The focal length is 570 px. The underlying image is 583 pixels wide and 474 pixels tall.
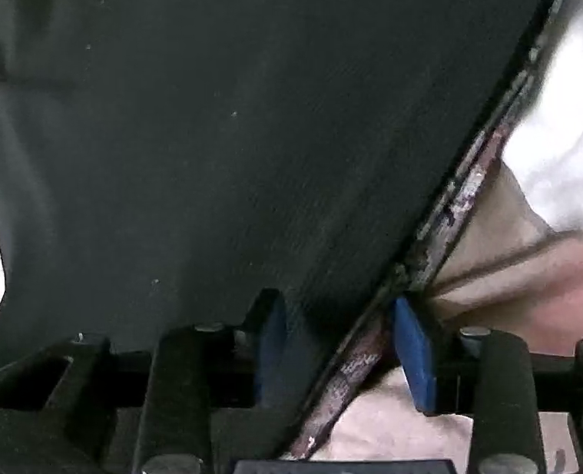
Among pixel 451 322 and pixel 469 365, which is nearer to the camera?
pixel 469 365

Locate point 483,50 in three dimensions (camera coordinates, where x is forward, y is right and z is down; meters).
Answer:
(0.144, 0.052, -0.050)

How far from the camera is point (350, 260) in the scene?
16.6 cm

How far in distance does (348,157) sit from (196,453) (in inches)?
4.70

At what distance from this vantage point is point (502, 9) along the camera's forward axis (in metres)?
0.141

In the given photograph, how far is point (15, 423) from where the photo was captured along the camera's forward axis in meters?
0.068

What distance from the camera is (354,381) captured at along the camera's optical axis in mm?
170

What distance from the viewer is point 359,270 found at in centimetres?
16.3

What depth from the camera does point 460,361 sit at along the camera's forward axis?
99mm

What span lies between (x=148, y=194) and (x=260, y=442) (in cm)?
12.1

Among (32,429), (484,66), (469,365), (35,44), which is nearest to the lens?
(32,429)

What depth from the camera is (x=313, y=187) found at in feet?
0.591

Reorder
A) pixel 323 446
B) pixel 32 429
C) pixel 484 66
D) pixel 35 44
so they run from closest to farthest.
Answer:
pixel 32 429 < pixel 484 66 < pixel 323 446 < pixel 35 44

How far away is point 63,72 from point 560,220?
301 mm

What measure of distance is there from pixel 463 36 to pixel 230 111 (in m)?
0.100

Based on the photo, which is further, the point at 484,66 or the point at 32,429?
the point at 484,66

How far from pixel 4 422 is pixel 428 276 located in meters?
0.122

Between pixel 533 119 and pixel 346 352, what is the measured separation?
0.085 m

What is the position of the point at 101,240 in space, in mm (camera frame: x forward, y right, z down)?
(274, -93, 3)

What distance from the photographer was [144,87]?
26.5 centimetres

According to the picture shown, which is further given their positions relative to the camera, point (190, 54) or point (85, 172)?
point (85, 172)

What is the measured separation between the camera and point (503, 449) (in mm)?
64

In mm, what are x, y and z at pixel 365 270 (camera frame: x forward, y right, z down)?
(162, 21, 9)
